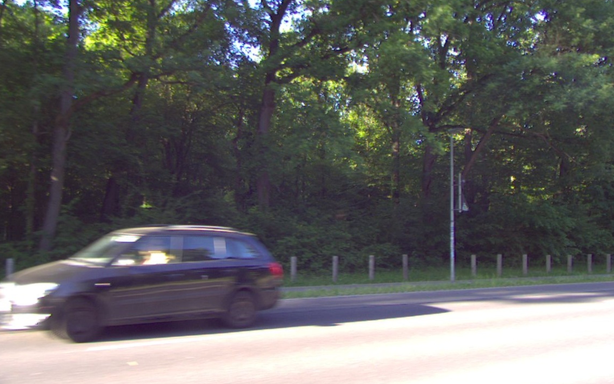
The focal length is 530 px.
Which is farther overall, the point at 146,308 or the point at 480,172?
the point at 480,172

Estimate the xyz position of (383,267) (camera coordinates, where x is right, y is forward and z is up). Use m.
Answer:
(2.82, 20.30, -2.76)

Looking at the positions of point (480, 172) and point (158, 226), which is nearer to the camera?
point (158, 226)

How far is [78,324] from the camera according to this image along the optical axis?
7.27 metres

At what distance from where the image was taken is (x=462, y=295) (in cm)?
1230

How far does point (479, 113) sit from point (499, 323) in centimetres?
1106

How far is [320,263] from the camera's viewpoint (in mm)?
9069

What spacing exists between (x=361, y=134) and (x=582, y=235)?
620 inches

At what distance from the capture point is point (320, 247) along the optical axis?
19710 mm

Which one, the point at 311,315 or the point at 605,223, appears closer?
the point at 311,315

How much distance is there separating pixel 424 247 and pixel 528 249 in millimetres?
6782

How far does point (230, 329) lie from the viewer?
7417 mm

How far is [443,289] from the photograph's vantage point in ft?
44.0

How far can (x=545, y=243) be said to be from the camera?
2814 cm

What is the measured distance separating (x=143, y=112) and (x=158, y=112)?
4.01m

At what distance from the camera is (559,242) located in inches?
1080

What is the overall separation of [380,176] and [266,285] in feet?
95.8

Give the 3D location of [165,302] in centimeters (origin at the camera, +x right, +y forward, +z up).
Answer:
(-201, 731, -150)

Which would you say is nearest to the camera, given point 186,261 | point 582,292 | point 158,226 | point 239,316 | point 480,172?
point 186,261

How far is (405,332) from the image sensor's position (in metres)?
7.81

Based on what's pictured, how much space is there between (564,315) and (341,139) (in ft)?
24.5

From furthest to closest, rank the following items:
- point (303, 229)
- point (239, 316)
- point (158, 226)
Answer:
point (303, 229), point (158, 226), point (239, 316)

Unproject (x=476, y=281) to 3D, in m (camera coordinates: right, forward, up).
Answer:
(4.86, 15.91, -2.50)
